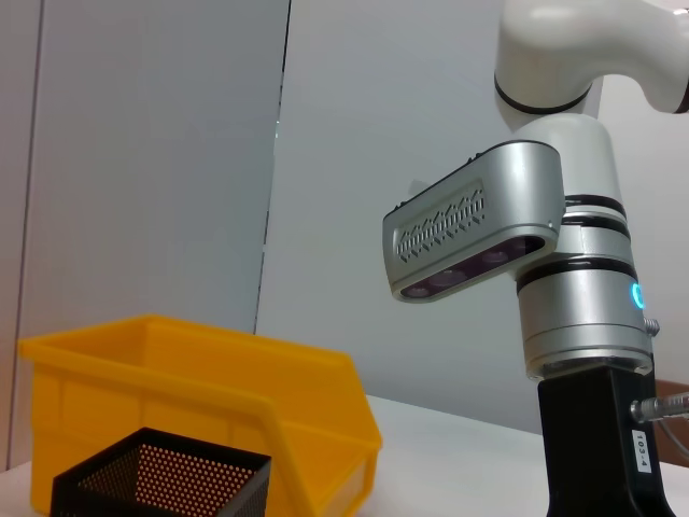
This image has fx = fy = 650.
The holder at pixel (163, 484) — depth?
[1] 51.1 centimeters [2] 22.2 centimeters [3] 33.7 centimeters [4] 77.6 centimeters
[3] 33.7 centimeters
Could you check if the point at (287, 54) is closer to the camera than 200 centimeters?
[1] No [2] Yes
[2] Yes
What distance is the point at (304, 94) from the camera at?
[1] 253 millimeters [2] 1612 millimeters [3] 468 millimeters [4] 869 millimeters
[4] 869 millimeters
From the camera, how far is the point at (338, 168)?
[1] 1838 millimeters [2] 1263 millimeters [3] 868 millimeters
[3] 868 millimeters
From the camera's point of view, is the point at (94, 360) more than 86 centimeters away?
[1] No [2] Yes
[1] No
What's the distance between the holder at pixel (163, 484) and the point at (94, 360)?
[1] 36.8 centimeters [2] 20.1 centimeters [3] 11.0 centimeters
[3] 11.0 centimeters
